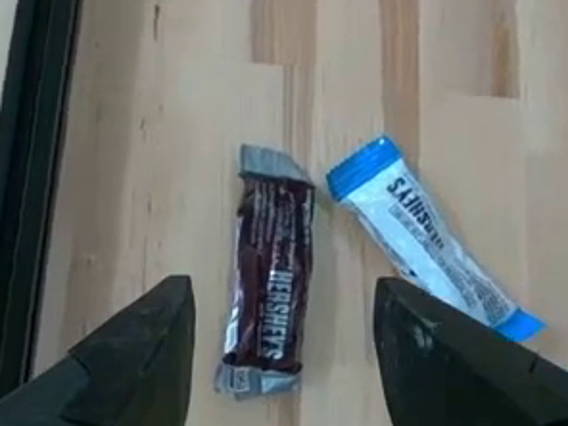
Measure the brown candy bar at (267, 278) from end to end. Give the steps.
Real span ≈ 8.8 cm
Edge pixels: (256, 394), (281, 152)
Apparent span = √((281 − 256)² + (394 − 152)²) = 243 px
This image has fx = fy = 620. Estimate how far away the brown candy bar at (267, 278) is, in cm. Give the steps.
Distance = focal length × real span / apparent span = 620 × 8.8 / 243 = 22.5 cm
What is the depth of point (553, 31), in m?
0.26
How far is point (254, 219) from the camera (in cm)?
22.3
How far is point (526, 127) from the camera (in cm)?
25.3
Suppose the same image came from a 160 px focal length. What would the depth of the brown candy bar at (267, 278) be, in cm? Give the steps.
Distance = focal length × real span / apparent span = 160 × 8.8 / 243 = 5.8 cm
